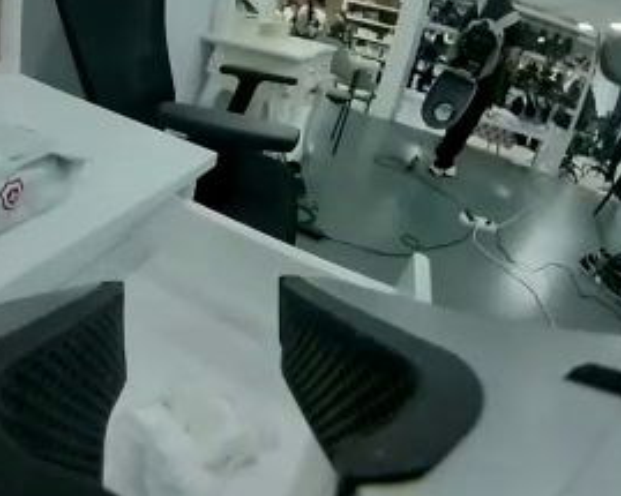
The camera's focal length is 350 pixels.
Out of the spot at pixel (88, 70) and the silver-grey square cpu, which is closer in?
I can't tell, because I don't see any silver-grey square cpu.
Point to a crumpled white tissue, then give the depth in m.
(174, 444), 0.235 metres
